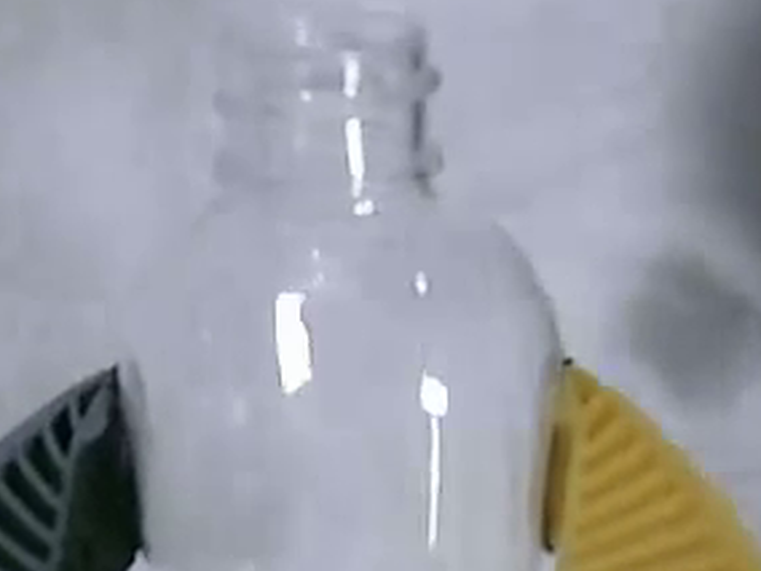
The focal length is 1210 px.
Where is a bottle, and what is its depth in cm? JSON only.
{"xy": [325, 416], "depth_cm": 12.1}
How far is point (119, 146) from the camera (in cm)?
17.8
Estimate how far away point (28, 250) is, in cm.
18.0
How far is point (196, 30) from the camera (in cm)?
17.6
